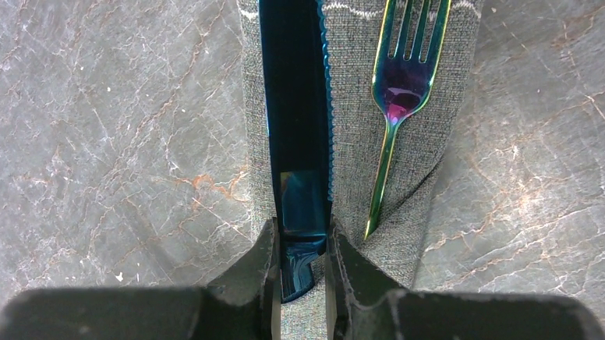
the fork lateral offset from jaws:
right 4.2 centimeters
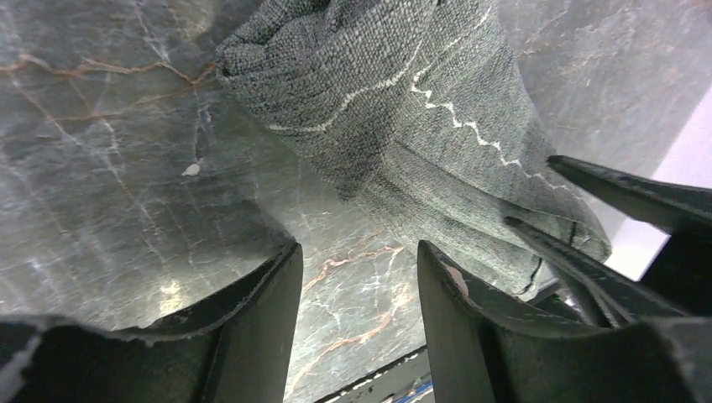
the dark grey napkin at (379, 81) lateral offset from jaws:
right 0.7 centimeters
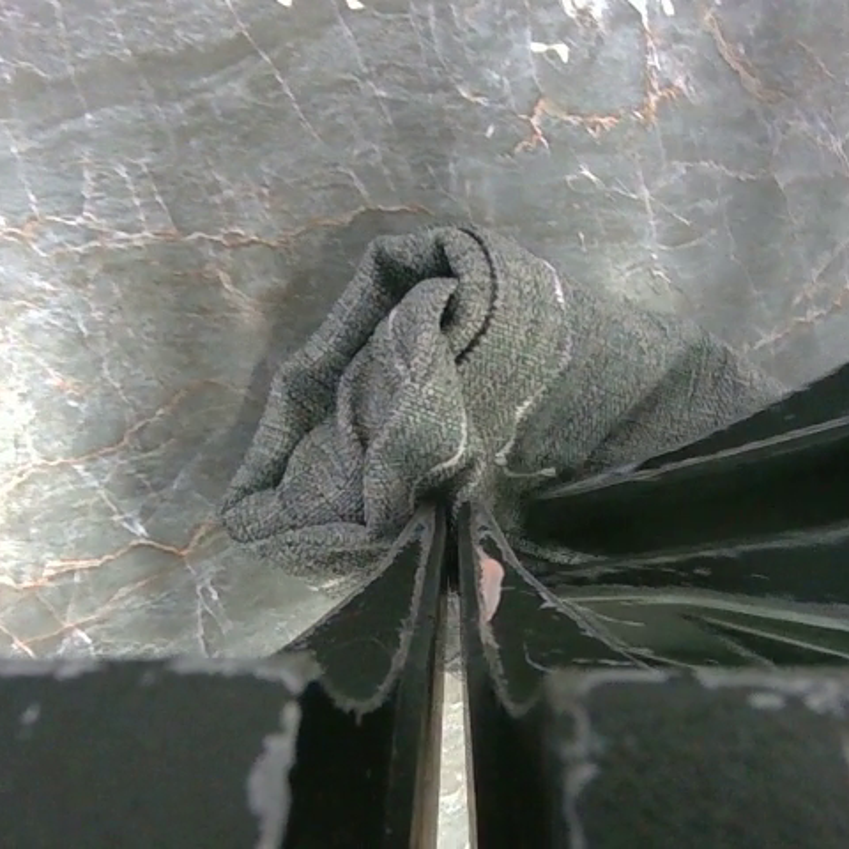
the dark grey napkin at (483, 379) lateral offset from jaws:
right 0.6 centimeters
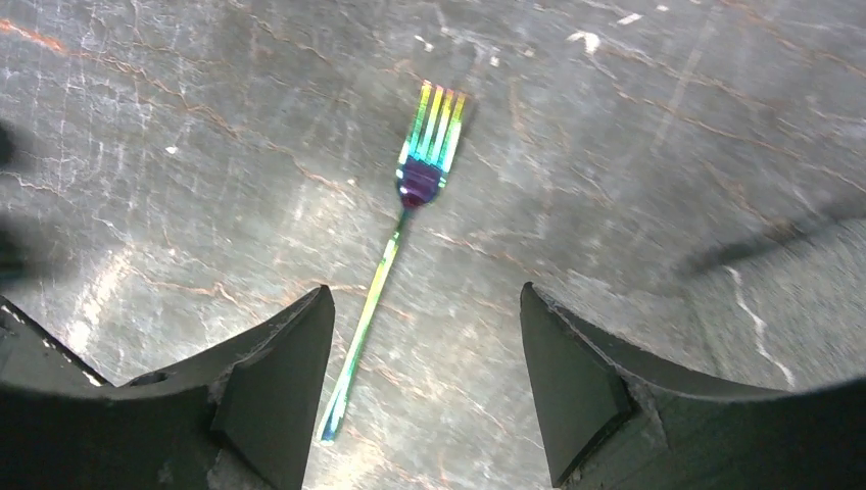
the fork lateral offset from jaws:
left 0.1 centimeters
